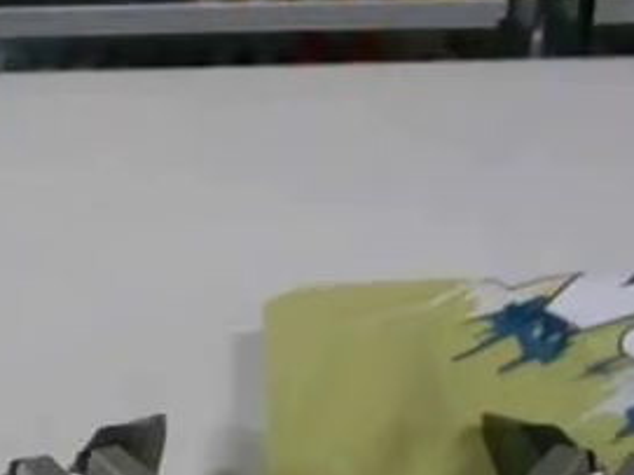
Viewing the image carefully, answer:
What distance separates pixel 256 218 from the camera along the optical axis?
390mm

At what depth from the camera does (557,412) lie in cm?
25.9

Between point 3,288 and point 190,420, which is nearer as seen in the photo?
point 190,420

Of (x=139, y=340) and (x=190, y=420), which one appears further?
(x=139, y=340)

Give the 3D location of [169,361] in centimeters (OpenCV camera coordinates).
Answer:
(-5.7, 4.8, 29.4)

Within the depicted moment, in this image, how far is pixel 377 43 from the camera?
124.0cm

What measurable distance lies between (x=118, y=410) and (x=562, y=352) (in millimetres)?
161

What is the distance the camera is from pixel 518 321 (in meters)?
0.297

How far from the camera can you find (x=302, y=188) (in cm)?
41.8

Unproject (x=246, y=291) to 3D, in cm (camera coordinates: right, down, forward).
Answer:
(-3.1, 2.3, 33.5)

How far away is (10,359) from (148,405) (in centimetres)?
6.5

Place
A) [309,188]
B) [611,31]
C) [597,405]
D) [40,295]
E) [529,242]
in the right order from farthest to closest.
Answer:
1. [611,31]
2. [309,188]
3. [529,242]
4. [40,295]
5. [597,405]

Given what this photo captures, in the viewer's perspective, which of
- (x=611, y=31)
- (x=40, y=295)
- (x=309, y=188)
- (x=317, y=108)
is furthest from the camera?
(x=611, y=31)

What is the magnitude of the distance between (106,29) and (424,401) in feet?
3.058

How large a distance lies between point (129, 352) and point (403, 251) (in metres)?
0.136

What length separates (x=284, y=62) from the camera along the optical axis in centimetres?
124.2

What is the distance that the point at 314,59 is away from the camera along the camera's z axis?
1.218 meters

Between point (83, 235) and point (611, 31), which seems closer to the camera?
point (83, 235)

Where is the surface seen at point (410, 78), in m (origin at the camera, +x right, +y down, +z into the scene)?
(0.067, -0.115, 0.566)

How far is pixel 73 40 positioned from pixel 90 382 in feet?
3.577

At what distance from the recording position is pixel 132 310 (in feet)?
1.059

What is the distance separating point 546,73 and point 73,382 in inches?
16.76

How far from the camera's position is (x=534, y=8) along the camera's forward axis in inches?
39.18
